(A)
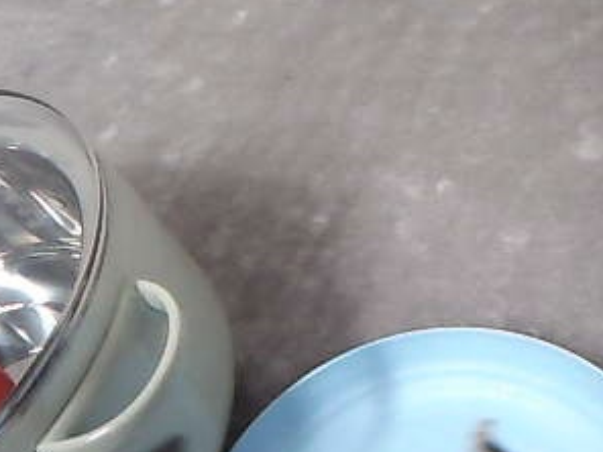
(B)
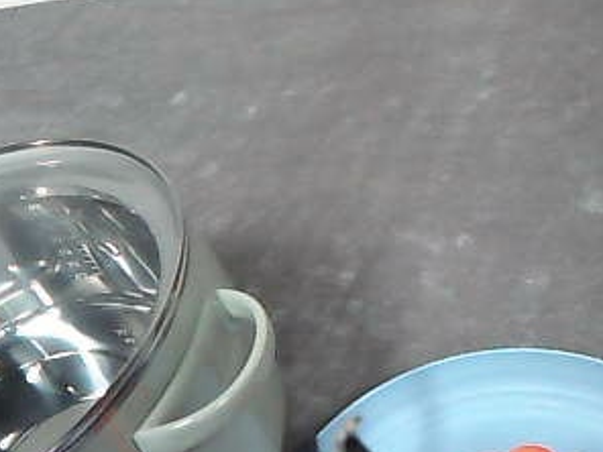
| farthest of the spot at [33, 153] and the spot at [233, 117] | spot at [233, 117] |
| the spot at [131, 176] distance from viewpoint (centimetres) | 41.8 |
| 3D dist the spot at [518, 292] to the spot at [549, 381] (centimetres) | 7.6 |
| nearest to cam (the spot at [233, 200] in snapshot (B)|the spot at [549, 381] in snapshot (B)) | spot at [549, 381] in snapshot (B) |
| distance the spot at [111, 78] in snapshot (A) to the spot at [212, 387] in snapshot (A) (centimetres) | 34.0 |
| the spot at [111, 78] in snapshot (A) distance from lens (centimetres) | 66.0 |
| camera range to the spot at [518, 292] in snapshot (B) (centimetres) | 47.2 |
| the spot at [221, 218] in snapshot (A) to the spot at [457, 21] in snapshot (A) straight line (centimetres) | 18.7 |
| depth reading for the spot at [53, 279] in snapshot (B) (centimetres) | 46.2 |
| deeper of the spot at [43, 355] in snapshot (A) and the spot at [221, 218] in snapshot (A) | spot at [221, 218] in snapshot (A) |
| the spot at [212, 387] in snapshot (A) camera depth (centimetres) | 38.2 |
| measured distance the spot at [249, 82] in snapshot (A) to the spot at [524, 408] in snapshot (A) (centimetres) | 30.6 |
